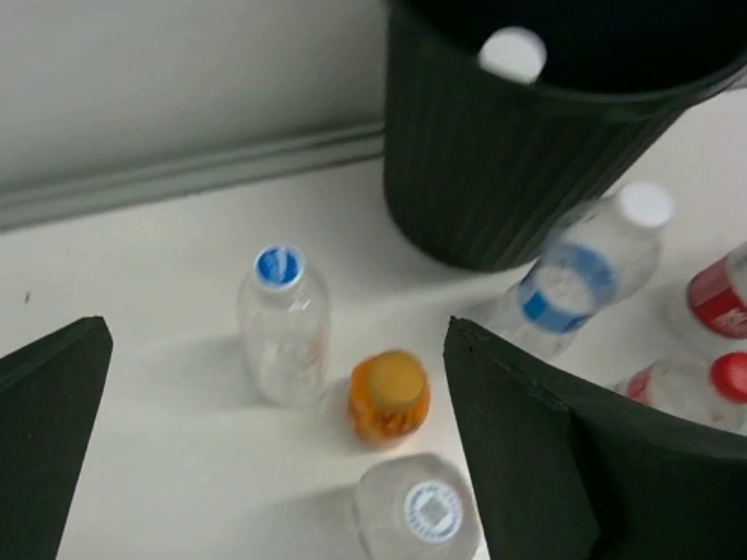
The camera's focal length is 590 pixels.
Input: Which would be the incorrect pick if the instruction was 'take the one on the right in this view', the red cap at 740,376 or the orange bottle at 390,395?
Output: the orange bottle
Input: To guard the orange bottle at 390,395 against a sideways collision with the red cap at 740,376, on which side of the orange bottle at 390,395 should a bumper go, left or right?
Output: right
